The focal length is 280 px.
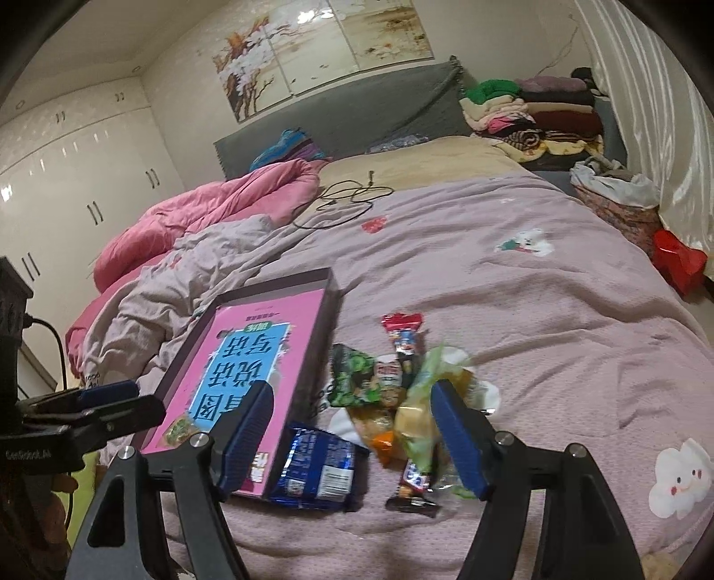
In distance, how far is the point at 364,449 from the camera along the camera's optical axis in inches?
8.03

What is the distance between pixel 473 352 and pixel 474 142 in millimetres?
1434

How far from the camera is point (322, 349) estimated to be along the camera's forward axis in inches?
11.77

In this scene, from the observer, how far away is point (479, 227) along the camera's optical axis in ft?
1.317

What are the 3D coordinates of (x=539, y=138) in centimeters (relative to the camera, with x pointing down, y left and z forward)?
(-95.7, -101.8, 101.7)

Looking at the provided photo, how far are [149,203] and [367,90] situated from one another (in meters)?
2.215

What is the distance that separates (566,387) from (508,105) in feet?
5.550

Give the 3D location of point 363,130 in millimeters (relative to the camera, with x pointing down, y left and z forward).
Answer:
(-1344, -71, 1707)

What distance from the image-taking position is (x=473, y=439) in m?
0.073

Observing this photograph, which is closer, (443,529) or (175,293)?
(443,529)

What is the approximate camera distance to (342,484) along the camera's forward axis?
0.169 metres

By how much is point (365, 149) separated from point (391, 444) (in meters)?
2.081

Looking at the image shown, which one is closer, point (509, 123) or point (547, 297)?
point (547, 297)

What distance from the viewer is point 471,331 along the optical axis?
244mm

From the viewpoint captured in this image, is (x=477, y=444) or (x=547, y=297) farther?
(x=547, y=297)

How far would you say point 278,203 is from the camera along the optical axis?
2.803 feet

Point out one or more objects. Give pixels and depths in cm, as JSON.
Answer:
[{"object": "blue packet", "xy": [319, 466], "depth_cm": 17.7}, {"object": "lilac cover", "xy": [513, 286], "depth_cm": 24.9}]

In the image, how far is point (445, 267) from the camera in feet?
1.118
